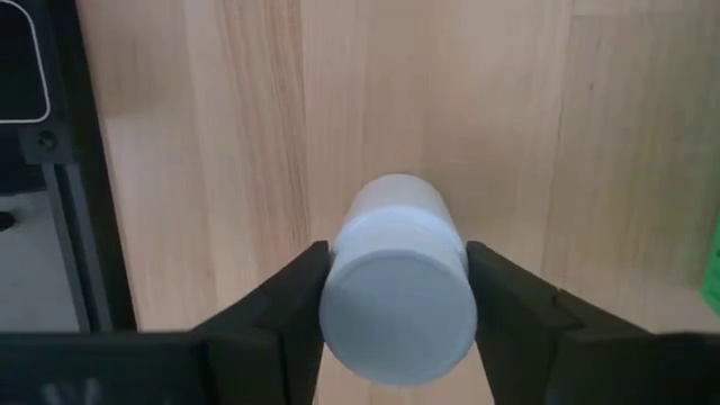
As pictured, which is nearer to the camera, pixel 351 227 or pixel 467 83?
pixel 351 227

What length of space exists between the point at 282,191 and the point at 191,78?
5.8 centimetres

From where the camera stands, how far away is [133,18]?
0.14 meters

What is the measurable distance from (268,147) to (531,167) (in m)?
0.10

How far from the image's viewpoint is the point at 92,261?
169 mm

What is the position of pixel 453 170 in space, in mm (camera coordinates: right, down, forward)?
(36, -12, 140)

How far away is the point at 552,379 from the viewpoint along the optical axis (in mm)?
61

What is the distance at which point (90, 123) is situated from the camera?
156 mm

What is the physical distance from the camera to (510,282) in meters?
0.07

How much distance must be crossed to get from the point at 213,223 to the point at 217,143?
36 mm

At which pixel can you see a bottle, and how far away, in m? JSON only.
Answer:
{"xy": [396, 280], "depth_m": 0.078}

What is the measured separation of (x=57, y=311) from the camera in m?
0.18

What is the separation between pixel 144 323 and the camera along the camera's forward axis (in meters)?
0.18

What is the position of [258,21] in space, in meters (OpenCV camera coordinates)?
(-0.038, -0.067, 0.136)

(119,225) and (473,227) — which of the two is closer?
(473,227)

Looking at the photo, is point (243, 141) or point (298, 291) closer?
point (298, 291)

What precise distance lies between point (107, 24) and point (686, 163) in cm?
22.3

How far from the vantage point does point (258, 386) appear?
1.93 inches
